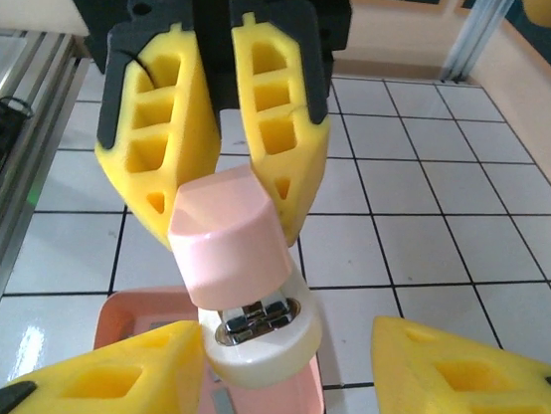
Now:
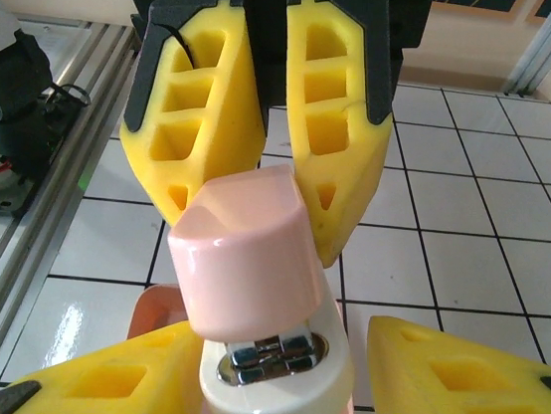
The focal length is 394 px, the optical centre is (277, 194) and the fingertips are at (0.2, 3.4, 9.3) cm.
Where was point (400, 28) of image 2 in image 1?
[329, 33]
